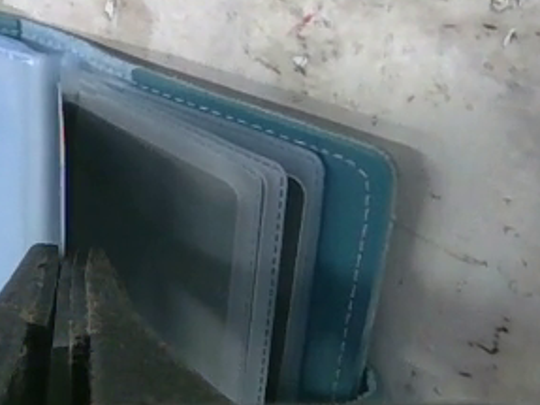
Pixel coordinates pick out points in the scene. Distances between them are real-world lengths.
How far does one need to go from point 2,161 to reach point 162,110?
0.053 meters

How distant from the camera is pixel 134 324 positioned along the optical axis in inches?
4.05

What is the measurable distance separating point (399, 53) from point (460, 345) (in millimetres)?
50

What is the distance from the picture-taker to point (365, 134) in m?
0.145

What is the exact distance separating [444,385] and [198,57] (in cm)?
7.5

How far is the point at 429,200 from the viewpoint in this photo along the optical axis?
0.466 ft

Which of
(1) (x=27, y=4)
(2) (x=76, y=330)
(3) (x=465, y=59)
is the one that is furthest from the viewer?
(1) (x=27, y=4)

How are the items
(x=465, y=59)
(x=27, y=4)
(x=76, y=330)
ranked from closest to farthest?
(x=76, y=330), (x=465, y=59), (x=27, y=4)

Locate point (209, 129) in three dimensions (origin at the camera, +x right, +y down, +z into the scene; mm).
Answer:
(-11, -14, 150)

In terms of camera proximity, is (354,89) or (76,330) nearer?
(76,330)

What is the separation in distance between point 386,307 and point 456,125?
0.121 ft

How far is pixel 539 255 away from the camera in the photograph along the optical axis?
0.441 ft

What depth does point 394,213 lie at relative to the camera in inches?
5.74

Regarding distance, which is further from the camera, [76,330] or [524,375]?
[524,375]

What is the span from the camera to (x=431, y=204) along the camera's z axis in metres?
0.142

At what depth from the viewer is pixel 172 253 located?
0.163m

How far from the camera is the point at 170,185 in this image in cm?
15.8

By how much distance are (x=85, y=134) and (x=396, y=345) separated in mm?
77

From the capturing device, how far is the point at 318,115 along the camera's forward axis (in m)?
0.149

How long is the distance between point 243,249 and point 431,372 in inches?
1.53

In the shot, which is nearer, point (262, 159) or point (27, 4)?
point (262, 159)

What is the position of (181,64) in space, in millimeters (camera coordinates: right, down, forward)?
(-18, -28, 163)

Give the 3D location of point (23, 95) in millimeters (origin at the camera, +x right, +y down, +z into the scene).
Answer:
(-55, -24, 177)
